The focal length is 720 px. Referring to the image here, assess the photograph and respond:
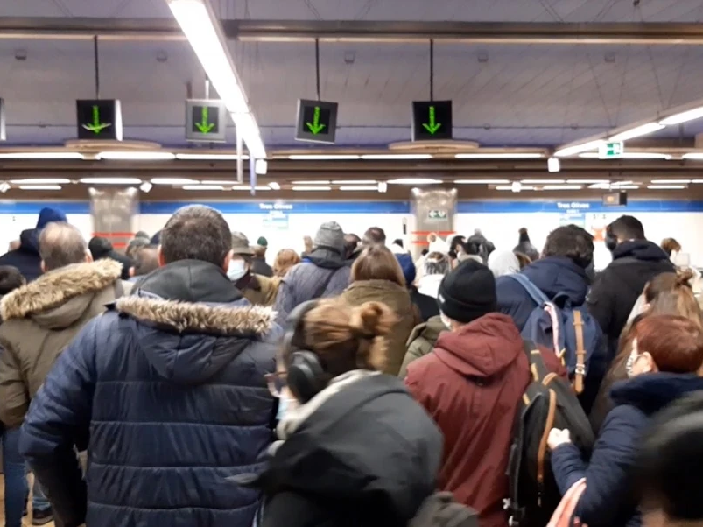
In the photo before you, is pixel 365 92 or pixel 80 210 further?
pixel 80 210

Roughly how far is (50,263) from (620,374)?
2285 mm

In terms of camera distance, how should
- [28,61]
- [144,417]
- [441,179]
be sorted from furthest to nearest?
[441,179] > [28,61] > [144,417]

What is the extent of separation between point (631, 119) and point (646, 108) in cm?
98

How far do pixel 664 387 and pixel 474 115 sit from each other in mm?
10961

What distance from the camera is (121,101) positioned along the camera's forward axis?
1099cm

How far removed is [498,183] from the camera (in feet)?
55.5

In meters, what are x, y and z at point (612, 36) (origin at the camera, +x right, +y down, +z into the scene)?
(2.15, -1.87, 5.90)

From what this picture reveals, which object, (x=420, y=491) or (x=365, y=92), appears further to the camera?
(x=365, y=92)

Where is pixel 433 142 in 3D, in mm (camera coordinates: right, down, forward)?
(939, -1384, 8176)

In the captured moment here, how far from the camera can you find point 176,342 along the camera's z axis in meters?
1.90

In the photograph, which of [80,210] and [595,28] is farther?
[80,210]

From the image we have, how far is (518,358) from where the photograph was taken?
242 centimetres

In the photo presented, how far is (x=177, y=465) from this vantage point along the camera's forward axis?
1976 mm

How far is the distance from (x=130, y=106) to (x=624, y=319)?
9273mm

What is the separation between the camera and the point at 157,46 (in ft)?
26.5

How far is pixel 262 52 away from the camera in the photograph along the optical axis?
850 cm

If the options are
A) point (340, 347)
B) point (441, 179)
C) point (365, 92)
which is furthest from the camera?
point (441, 179)

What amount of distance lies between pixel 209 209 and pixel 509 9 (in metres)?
5.63

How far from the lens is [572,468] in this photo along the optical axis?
7.01 feet

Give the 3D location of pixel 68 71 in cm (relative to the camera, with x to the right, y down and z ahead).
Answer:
(-356, -242, 900)

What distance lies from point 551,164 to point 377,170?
12.2ft

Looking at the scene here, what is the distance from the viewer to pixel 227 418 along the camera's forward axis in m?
1.99
